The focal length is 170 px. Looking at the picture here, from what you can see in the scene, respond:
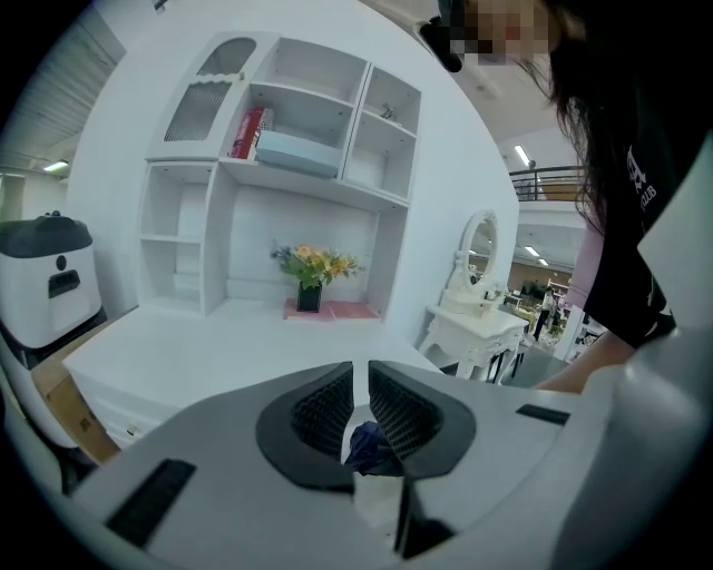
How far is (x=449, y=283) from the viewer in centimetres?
118.6

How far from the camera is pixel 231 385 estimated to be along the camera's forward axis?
0.833 ft

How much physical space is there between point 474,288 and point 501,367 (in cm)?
91.1

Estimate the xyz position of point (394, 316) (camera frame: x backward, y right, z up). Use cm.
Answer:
(-105.6, 23.3, -22.1)

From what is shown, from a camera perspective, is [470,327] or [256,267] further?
[470,327]

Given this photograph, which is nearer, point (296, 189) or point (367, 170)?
point (296, 189)

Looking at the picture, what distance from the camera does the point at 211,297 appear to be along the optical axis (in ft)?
1.571

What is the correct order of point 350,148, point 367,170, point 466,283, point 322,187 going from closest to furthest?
point 350,148 → point 322,187 → point 367,170 → point 466,283

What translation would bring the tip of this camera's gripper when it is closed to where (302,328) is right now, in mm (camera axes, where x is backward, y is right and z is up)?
(-437, -200, -106)

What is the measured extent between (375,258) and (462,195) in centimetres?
88.8

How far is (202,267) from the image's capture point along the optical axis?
40.9 cm

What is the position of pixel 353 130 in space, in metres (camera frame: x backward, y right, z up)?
(-0.481, -0.018, 0.544)

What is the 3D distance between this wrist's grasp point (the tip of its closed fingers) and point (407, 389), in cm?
4.2

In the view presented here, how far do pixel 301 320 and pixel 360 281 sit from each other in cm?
39.4

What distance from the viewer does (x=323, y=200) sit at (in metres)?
0.725

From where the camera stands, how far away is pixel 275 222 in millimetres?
669

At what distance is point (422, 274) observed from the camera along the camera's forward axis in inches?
41.91

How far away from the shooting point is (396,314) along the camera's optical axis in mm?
1057

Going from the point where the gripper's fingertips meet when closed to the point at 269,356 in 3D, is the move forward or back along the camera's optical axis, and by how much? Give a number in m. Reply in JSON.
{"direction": "forward", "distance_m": 0.264}

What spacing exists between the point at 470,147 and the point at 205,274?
1830 millimetres

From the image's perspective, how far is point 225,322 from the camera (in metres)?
0.458

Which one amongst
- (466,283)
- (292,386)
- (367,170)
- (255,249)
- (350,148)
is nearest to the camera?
(292,386)

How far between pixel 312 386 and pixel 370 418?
412 millimetres

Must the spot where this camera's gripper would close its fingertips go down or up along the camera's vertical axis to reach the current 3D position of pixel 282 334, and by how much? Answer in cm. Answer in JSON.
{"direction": "down", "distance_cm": 11.0}

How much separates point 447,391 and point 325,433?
0.230 ft

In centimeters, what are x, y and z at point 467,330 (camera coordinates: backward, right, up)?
(-85.3, 62.6, -27.5)

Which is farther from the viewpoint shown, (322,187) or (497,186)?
(497,186)
